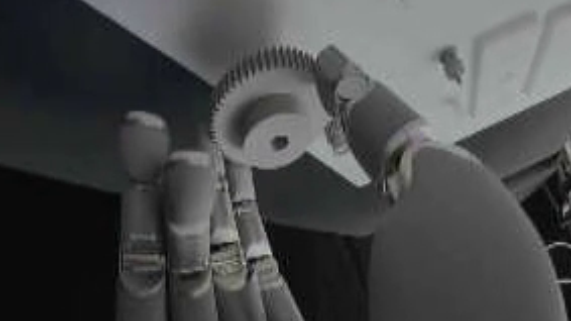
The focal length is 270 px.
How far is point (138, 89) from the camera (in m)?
0.14
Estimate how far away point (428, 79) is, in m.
0.20
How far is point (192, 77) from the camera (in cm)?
14.9
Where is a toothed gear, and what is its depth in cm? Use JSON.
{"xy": [267, 110], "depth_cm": 12.1}
